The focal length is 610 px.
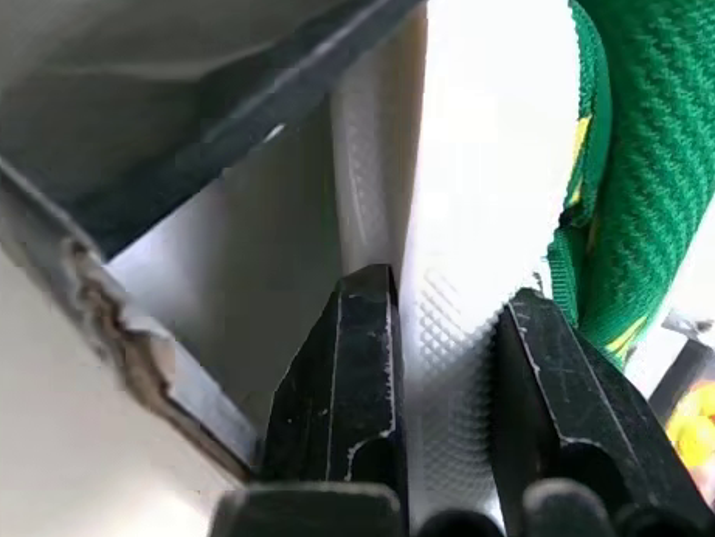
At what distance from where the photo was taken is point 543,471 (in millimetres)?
64

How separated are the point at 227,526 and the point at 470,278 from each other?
4.1 cm

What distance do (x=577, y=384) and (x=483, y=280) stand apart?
0.018 m

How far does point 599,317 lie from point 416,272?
5.3 cm

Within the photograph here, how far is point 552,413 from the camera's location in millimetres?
64

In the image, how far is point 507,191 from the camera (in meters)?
0.080

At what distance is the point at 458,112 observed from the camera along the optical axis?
76 mm

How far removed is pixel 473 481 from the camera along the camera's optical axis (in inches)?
3.33

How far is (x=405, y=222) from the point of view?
7.9 centimetres

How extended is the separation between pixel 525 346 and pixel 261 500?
3.4 centimetres

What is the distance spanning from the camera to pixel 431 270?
0.078m

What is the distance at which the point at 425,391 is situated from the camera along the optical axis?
8.1 centimetres

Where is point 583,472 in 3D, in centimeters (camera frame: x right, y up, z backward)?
(2.4, -2.1, -6.3)

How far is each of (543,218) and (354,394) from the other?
1.49 inches

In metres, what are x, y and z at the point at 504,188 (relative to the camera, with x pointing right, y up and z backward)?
(0.019, 0.010, -0.080)

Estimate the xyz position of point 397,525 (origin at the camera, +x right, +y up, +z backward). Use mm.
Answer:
(4, -24, -58)

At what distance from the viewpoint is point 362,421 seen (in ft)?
0.205

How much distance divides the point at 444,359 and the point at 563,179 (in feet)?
0.102
